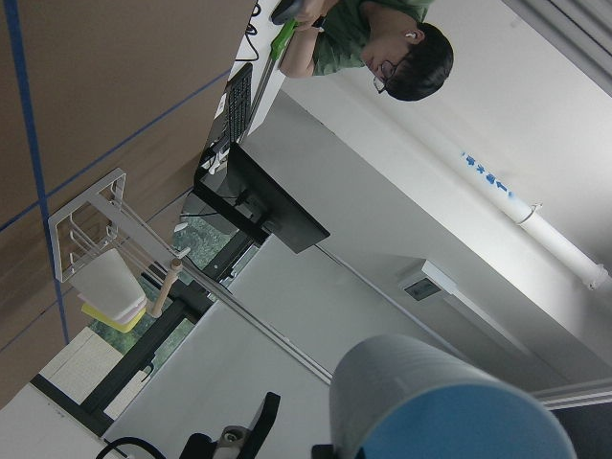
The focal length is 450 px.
What's the depth to pixel (114, 67) (m)? Number only.
0.49
Need to know the nearer one: pixel (266, 325) or pixel (499, 255).
pixel (266, 325)
Let me know the depth of pixel (560, 138). Measure in m. Number only.
2.50
Pixel (403, 232) closer than 3.9 m to the lens? (Y/N)
Y
Depth to pixel (576, 64), please. Measure in m. Number only.
0.50
